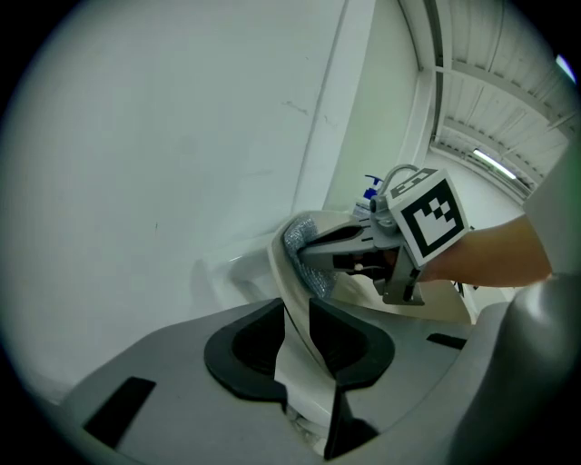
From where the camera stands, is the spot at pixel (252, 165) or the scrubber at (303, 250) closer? spot at pixel (252, 165)
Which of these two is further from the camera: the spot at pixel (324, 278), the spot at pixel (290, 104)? spot at pixel (324, 278)
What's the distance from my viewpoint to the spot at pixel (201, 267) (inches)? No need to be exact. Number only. 7
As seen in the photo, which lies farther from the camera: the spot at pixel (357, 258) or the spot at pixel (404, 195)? spot at pixel (357, 258)
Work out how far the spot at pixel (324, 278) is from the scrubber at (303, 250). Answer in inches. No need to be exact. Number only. 2
